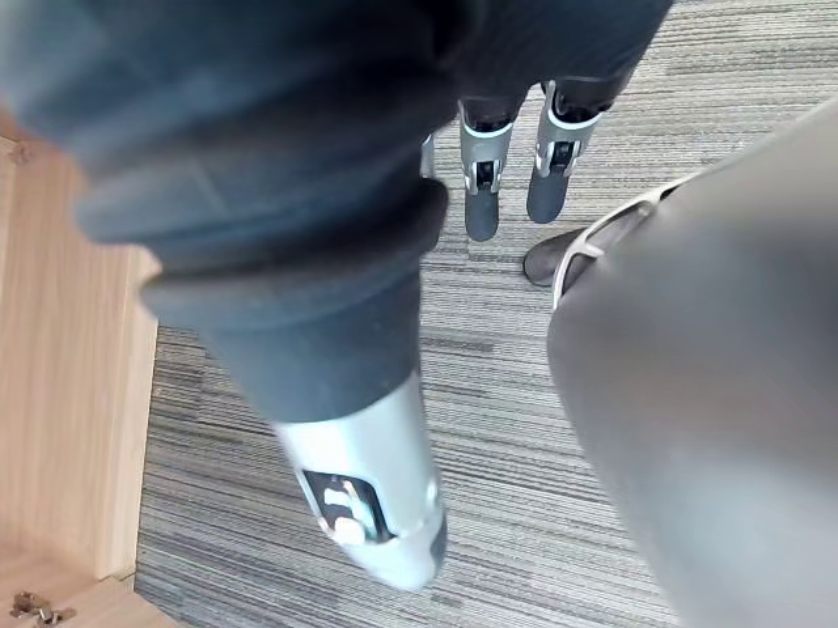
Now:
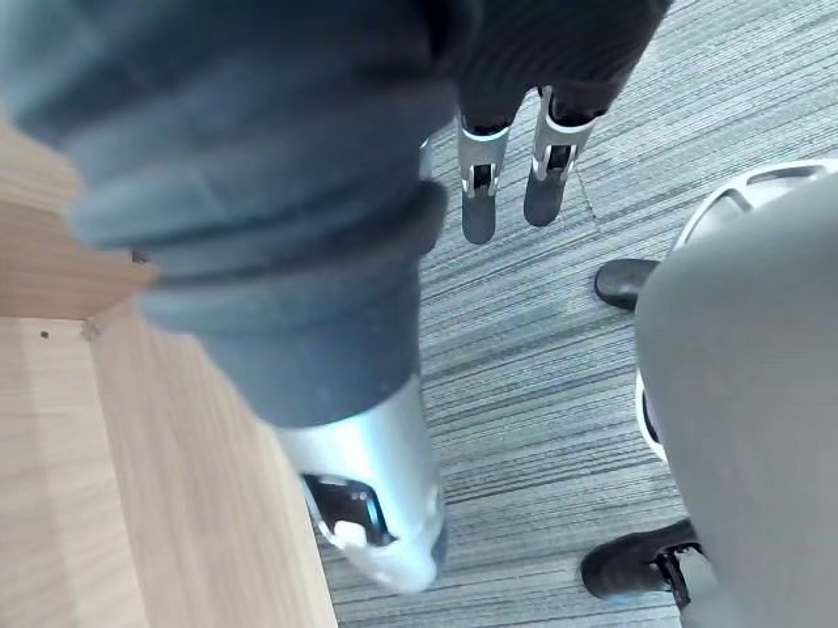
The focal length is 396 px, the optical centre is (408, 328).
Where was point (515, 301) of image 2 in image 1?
hidden
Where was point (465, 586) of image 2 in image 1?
[254, 499]
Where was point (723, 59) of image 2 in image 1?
[636, 158]
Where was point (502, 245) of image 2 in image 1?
hidden
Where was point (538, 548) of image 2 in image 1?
hidden
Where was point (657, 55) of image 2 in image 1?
hidden
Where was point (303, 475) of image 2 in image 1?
on the gripper
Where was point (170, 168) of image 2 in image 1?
on the gripper
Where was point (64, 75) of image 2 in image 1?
on the gripper
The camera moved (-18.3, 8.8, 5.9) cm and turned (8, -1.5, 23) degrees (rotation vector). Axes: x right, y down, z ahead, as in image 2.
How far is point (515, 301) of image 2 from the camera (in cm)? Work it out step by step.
Same point in image 1: hidden, so can't triangulate
Depth by eye ~ 58.4 cm
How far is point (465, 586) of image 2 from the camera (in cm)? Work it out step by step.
Same point in image 1: (254, 499)
Lens distortion: small
Without the rotation = (254, 499) rotated by (-8, 1.5, -23) degrees = (349, 616)
Shift in x = 349 - 465 = -116 px
Pixels from centre = 349 - 408 = -59 px
Depth = (focal length * move right - pixels from centre * move ahead) / shift = (396 * (-18.3) - (-59) * 5.9) / (-116) = (-7246.8 - (-348.1)) / (-116) = -6898.7 / (-116) = 59.5 cm
